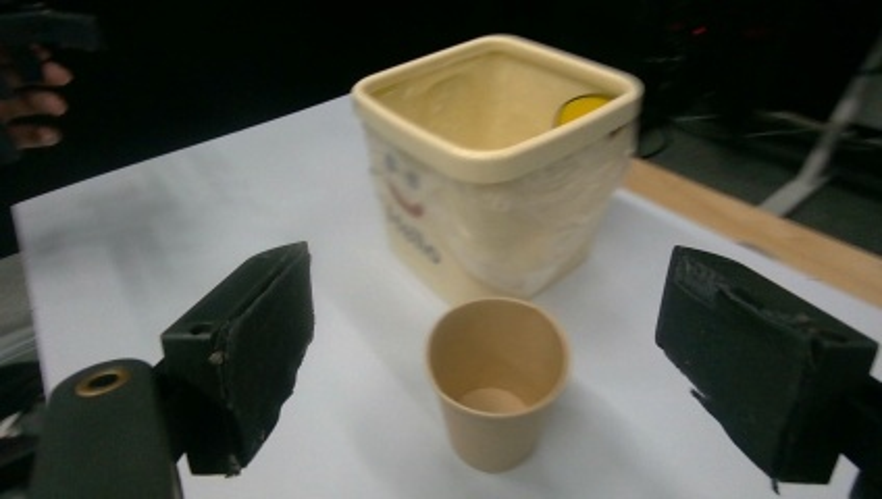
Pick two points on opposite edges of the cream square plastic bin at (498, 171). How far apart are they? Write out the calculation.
Physical size ≈ 19.2 cm
Edge pixels: (380, 199), (635, 133)
Size in the image = √((635 − 380)² + (199 − 133)²) = 263 px
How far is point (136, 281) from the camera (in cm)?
39.7
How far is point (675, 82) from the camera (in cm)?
172.0
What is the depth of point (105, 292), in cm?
38.9
